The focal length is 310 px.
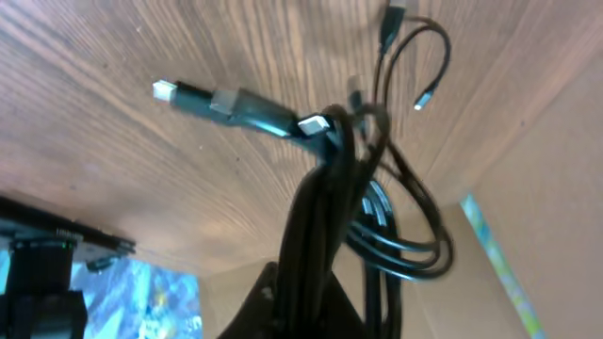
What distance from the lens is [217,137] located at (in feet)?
1.137

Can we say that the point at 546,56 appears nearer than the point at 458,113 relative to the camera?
Yes

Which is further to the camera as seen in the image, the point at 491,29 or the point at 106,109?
the point at 491,29

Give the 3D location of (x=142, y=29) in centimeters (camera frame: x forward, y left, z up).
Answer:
(21.9, 11.5, 10.1)

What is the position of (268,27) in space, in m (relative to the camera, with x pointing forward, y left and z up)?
(0.243, 0.027, 0.113)

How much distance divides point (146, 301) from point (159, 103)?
2.835 feet

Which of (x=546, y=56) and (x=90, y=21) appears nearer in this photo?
(x=90, y=21)

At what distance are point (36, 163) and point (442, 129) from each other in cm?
51.5

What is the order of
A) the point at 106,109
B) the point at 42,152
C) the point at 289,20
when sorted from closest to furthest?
the point at 289,20 → the point at 106,109 → the point at 42,152

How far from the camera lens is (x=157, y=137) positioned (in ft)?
1.056

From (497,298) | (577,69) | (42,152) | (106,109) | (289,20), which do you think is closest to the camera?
(289,20)

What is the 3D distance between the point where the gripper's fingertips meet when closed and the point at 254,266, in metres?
0.858

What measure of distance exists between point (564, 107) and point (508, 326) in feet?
1.882

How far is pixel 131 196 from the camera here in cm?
41.1

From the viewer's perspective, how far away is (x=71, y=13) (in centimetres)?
19.8

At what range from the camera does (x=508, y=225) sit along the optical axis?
2.327 ft

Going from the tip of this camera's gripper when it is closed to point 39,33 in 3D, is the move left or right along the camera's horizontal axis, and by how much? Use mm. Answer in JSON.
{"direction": "left", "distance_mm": 175}

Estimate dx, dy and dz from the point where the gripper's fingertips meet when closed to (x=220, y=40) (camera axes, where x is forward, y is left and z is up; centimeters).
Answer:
(14.7, 6.4, 13.7)

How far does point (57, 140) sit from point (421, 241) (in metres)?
0.846

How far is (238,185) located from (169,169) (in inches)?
4.36

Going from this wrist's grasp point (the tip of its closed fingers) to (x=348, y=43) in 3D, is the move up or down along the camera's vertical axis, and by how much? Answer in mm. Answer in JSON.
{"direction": "up", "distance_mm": 149}

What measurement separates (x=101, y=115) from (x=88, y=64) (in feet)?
0.193

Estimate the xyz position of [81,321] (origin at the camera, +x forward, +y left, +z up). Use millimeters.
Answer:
(364, 265, -182)

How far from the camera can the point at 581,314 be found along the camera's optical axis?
22.40 inches

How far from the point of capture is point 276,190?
0.508m

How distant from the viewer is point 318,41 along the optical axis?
0.268m

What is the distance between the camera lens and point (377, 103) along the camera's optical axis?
36.6 centimetres
